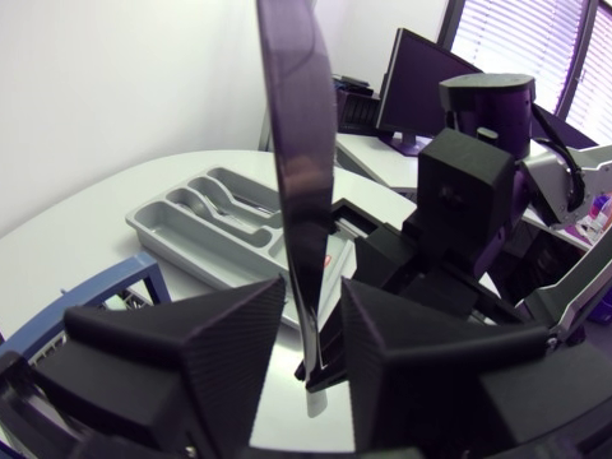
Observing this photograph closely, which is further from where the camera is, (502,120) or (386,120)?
(386,120)

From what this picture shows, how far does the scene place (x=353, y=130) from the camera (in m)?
1.302

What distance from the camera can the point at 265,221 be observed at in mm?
577

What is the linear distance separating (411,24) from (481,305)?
216.3 centimetres

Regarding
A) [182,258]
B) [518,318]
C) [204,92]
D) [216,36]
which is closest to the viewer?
[518,318]

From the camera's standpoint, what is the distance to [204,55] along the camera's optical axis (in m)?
0.738

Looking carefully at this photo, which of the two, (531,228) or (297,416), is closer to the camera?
(297,416)

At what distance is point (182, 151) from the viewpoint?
86.9 cm

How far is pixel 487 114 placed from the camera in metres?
0.140

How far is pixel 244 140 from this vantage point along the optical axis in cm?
119.7

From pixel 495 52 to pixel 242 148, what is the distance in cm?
204.4

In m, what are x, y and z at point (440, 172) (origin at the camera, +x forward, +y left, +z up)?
(0.122, -0.062, 0.026)

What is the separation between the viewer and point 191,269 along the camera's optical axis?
16.58 inches

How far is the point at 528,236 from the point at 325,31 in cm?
210.2

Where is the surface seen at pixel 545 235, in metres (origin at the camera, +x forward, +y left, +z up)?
(1.495, -1.639, -0.076)

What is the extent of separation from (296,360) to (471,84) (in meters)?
0.366

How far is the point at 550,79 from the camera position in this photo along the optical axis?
58.10 inches
